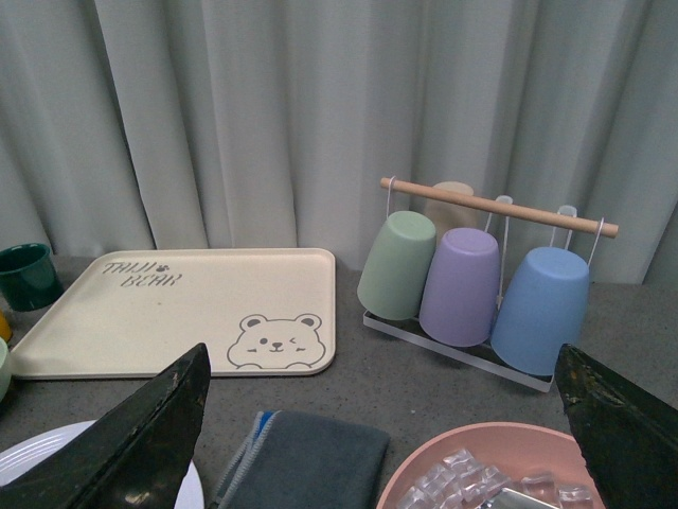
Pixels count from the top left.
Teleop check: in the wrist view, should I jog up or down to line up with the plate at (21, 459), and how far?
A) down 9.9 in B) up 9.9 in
A)
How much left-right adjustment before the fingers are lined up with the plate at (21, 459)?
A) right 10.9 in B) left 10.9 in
B)
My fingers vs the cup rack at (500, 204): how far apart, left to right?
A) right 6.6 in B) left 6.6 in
A)
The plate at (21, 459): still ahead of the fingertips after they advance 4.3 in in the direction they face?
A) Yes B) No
A)
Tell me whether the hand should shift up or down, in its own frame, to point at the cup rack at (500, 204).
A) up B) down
B)
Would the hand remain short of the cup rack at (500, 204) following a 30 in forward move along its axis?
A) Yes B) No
B)
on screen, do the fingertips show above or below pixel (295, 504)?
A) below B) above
B)
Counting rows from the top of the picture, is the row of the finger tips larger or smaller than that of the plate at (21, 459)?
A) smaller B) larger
A)
